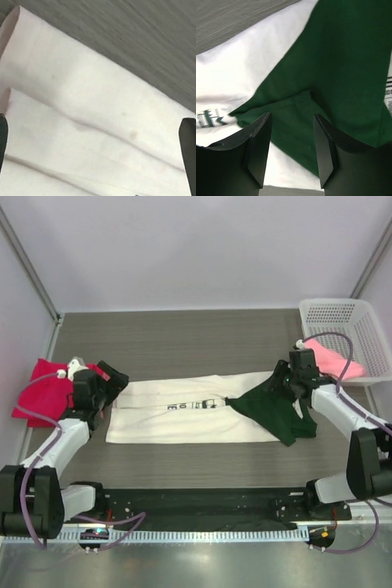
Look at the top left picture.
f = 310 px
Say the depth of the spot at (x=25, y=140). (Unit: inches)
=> Roughly 8.8 inches.
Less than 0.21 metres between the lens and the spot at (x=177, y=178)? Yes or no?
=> No
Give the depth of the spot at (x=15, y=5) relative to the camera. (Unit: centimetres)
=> About 22.8 centimetres.
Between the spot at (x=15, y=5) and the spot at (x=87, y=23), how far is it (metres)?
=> They're about 0.064 metres apart.
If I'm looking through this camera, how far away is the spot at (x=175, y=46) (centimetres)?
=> Around 33.2 centimetres.
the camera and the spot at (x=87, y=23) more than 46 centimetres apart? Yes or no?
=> No
